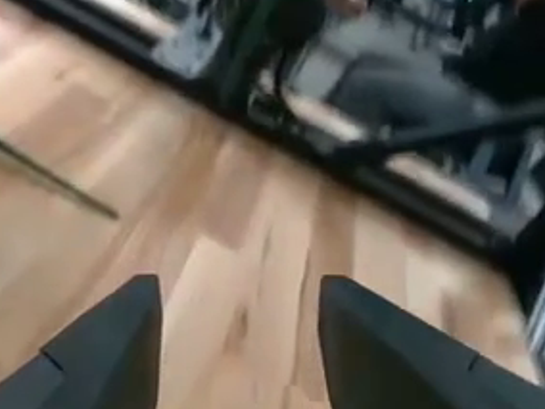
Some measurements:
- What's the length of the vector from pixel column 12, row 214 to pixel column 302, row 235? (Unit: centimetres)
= 25.4
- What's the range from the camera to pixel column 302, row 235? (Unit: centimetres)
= 55.1
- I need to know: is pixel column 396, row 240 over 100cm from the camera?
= no
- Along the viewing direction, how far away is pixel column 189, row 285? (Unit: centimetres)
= 42.5
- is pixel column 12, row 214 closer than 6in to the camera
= no
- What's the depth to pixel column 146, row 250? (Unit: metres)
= 0.429
